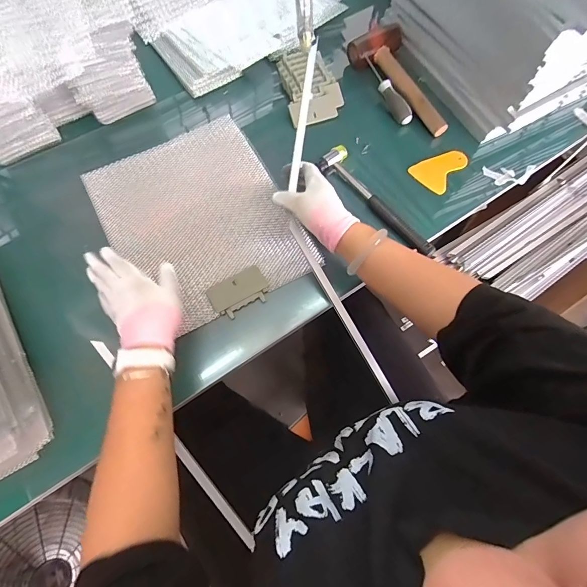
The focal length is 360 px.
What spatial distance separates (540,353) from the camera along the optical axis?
0.315 metres

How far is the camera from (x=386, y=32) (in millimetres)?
676

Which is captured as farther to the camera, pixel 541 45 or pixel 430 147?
pixel 430 147

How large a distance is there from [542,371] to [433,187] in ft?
1.315

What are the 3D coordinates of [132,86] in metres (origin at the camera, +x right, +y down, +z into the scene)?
(-0.266, -0.342, 0.597)

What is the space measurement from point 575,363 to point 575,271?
85.8 centimetres

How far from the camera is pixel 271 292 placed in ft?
1.776

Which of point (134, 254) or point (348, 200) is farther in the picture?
point (348, 200)

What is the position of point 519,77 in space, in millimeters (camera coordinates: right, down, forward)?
(329, -314, 524)

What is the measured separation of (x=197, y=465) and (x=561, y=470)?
1.301 feet

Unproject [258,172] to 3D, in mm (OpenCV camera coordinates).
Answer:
(-60, -204, 608)

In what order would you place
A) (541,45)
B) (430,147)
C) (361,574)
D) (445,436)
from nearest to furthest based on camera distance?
1. (361,574)
2. (445,436)
3. (541,45)
4. (430,147)

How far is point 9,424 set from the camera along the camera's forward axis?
39.1 cm

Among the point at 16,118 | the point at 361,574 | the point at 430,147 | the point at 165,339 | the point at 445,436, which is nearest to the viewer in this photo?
the point at 361,574

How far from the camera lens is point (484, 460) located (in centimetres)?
25.8

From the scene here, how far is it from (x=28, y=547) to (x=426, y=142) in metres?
1.168

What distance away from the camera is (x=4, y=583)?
0.723 meters

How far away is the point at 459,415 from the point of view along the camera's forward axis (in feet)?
1.001

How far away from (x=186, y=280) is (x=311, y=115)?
37.9 centimetres

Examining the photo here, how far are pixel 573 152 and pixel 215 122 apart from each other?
0.697 m

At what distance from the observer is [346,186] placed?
2.010 ft

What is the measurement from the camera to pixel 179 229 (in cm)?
57.5

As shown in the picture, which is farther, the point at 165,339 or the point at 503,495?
the point at 165,339
